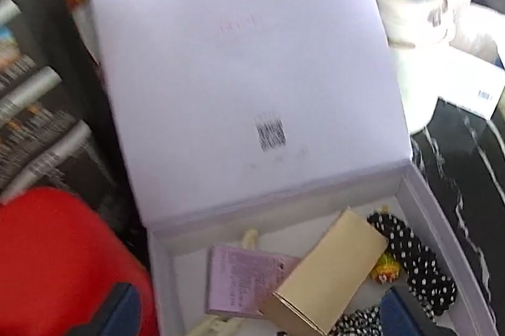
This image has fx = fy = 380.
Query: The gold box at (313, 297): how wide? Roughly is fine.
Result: 4 centimeters
